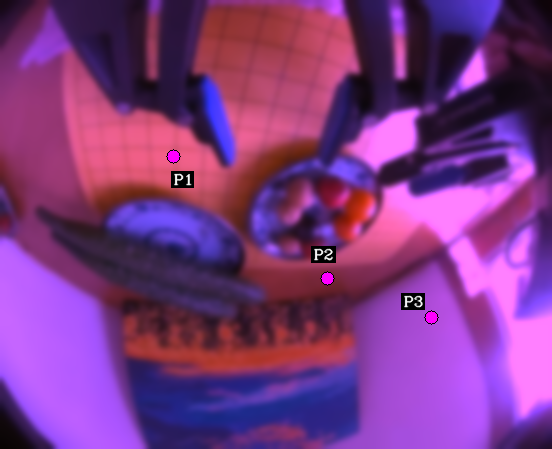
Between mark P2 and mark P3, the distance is 34.5 cm.
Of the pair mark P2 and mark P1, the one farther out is mark P2.
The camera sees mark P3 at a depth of 39.3 cm.
